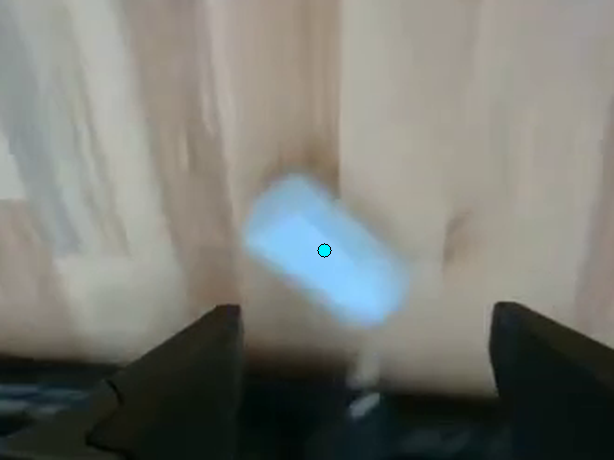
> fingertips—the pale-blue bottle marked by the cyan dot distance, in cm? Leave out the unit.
11.9
